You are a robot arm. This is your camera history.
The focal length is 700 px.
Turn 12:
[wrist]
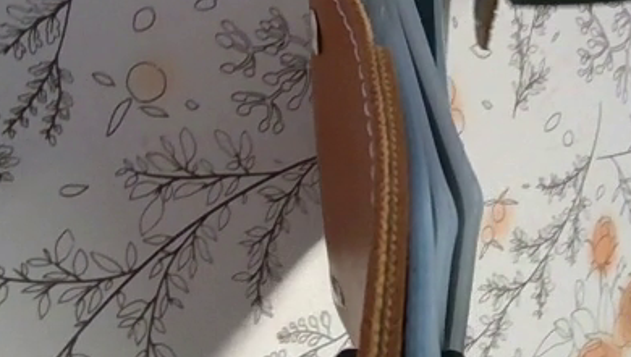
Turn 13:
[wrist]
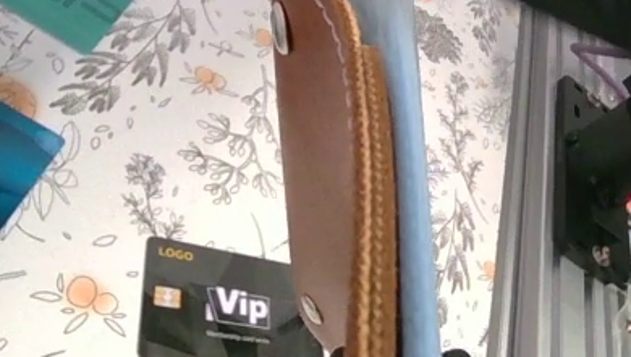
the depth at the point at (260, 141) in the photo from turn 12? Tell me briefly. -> 176 millimetres.
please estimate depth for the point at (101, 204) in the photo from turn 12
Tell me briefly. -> I'd say 154 millimetres.
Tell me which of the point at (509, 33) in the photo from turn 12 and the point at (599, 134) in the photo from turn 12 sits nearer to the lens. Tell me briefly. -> The point at (509, 33) in the photo from turn 12, I think.
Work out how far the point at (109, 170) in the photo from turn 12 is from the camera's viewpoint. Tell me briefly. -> Roughly 154 millimetres.
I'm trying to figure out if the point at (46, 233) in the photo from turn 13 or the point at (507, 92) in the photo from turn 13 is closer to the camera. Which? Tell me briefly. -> That would be the point at (46, 233) in the photo from turn 13.
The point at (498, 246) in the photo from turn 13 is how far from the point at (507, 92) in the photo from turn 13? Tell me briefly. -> I get 158 millimetres.
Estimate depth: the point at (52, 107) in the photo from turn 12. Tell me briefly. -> 147 millimetres or so.
